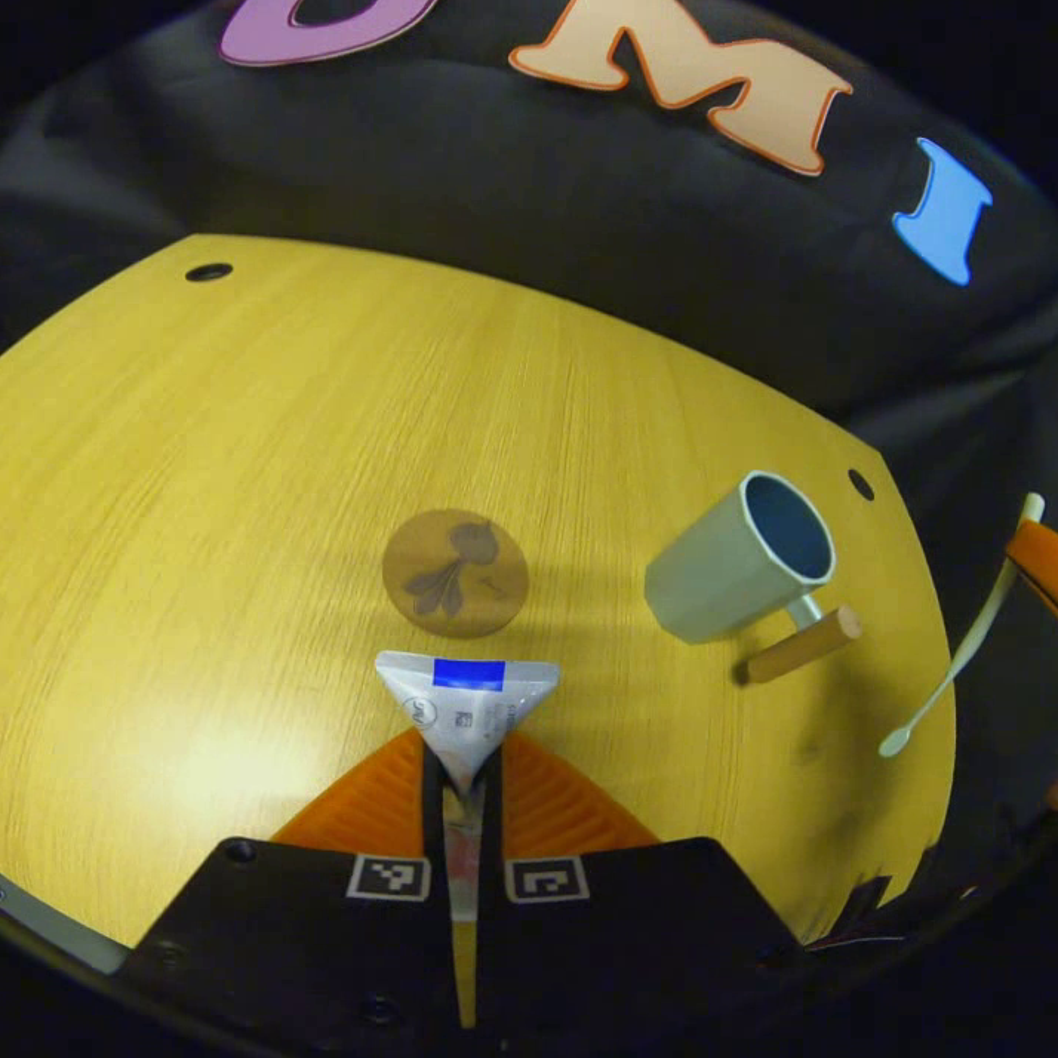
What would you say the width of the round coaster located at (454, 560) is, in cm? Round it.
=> 8 cm.
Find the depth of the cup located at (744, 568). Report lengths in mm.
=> 194 mm.
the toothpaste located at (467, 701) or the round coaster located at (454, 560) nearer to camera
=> The toothpaste.
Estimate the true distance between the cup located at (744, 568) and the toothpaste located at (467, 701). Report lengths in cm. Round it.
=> 15 cm.
